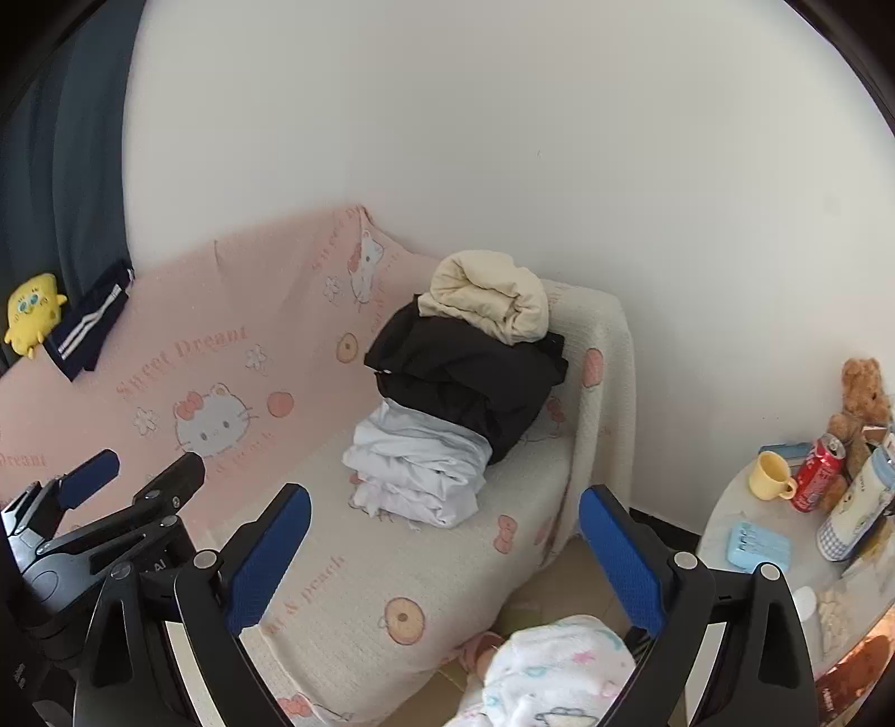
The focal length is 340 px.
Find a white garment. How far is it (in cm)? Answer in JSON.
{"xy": [420, 465], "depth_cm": 45.6}
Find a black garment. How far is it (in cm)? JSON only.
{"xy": [446, 369], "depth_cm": 46.1}
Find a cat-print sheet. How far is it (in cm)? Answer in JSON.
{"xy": [231, 357], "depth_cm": 69.7}
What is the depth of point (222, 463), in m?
0.62
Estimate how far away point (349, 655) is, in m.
0.32
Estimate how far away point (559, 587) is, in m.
0.68
